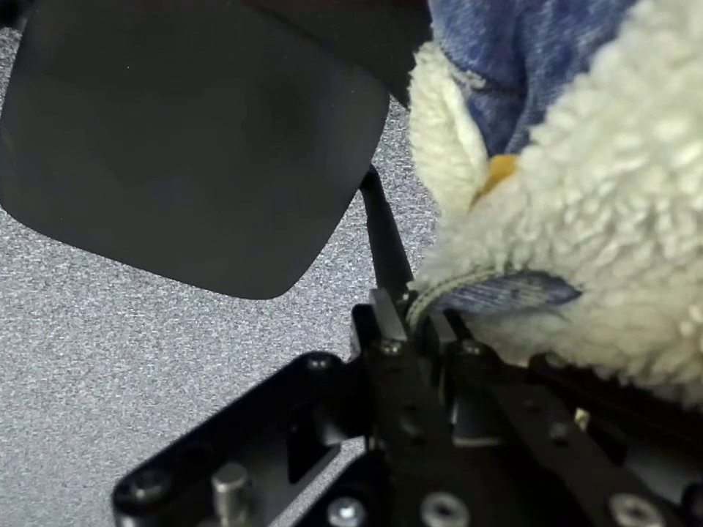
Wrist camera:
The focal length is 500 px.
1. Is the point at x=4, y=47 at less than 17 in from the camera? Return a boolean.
False
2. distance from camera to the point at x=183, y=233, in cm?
About 71.4 cm
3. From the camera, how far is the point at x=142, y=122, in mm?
About 609 mm
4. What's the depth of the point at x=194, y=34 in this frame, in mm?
About 573 mm
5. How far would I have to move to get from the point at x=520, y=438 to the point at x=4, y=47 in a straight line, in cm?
About 119.5 cm
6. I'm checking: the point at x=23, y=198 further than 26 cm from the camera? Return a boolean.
True
